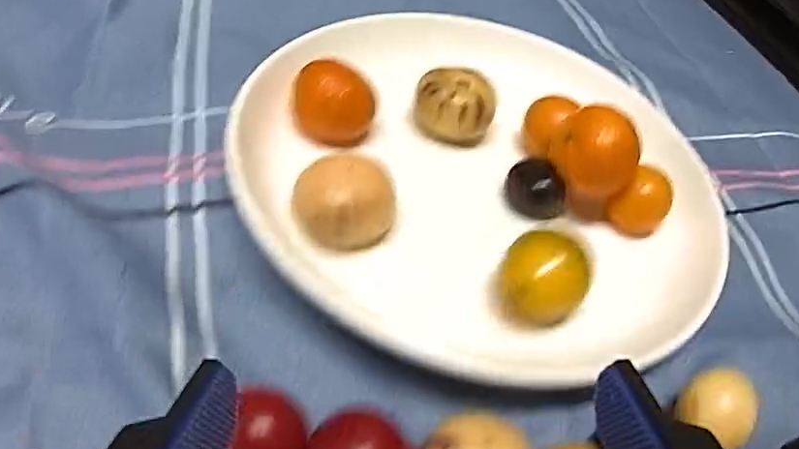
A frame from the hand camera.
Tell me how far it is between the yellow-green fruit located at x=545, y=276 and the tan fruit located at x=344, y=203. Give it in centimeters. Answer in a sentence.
The distance separating the yellow-green fruit located at x=545, y=276 and the tan fruit located at x=344, y=203 is roughly 8.6 cm.
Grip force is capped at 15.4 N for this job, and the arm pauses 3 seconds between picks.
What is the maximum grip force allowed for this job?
The grip force is capped at 15.4 N.
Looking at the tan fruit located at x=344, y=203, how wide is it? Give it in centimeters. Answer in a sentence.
The span of the tan fruit located at x=344, y=203 from edge to edge is 4.3 cm.
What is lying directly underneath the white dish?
A blue striped cloth
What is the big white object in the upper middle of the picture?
An oval plate
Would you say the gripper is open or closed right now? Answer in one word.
Open
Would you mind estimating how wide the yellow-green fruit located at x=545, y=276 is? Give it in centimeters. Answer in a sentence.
In reality, the yellow-green fruit located at x=545, y=276 is 3.9 cm wide.
